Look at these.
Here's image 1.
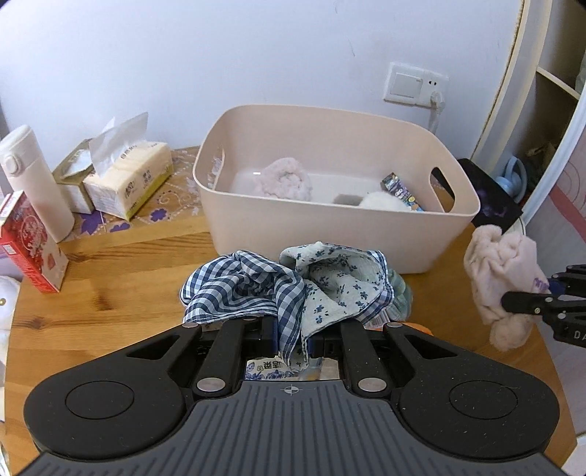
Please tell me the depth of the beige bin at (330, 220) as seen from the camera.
217 millimeters
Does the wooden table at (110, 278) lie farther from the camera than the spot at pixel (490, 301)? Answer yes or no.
yes
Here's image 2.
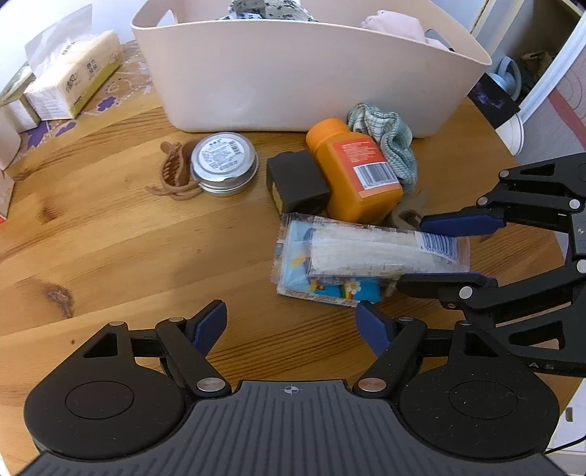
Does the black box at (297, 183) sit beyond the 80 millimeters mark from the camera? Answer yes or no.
yes
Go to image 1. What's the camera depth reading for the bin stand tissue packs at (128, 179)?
313 millimeters
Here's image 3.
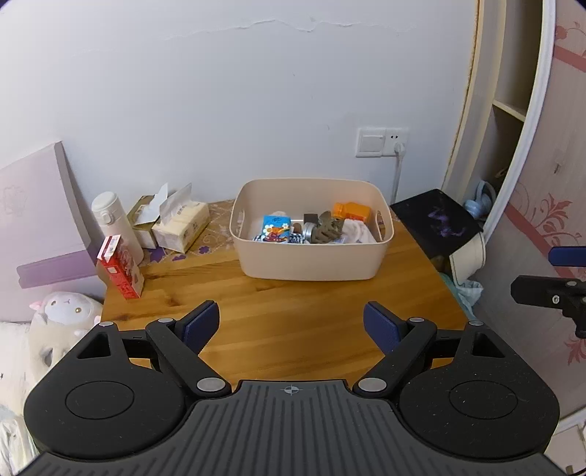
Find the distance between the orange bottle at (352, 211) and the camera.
596 millimeters
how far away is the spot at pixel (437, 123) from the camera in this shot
746 millimeters
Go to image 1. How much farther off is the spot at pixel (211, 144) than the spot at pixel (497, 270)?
118 millimeters
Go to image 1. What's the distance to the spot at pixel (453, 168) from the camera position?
295 millimeters
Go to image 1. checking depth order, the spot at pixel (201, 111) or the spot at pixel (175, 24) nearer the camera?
the spot at pixel (175, 24)
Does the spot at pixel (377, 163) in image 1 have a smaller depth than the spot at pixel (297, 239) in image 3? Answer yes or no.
yes
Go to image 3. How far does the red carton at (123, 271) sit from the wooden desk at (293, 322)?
332 millimeters
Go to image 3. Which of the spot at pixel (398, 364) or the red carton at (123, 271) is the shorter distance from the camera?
the spot at pixel (398, 364)
